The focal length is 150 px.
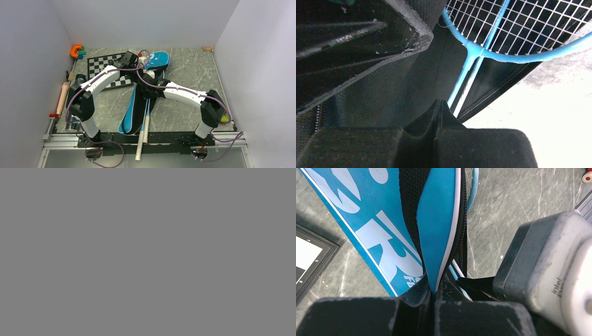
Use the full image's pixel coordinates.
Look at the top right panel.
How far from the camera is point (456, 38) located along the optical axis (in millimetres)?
211

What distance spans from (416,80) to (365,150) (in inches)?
8.93

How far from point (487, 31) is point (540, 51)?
0.075 meters

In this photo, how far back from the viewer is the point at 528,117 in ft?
0.777

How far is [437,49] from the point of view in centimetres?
23.5

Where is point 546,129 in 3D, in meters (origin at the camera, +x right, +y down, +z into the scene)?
(0.158, 0.072, 0.237)

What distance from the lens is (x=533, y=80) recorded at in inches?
8.61

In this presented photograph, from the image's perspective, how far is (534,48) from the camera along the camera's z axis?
0.205 metres

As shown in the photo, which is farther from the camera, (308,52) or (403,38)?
(403,38)

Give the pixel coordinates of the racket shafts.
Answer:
(459, 83)

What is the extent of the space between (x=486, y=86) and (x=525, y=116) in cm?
8.0

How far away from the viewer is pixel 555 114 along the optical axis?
0.747 feet

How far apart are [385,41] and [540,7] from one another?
210mm

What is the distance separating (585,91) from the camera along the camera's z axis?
0.211 m

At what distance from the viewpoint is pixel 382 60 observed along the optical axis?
69 millimetres

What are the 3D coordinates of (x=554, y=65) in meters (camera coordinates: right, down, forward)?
(0.149, -0.024, 0.208)

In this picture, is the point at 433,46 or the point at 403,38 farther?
the point at 433,46

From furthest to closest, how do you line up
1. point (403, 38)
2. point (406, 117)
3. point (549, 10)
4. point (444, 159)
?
point (406, 117) > point (549, 10) > point (403, 38) > point (444, 159)
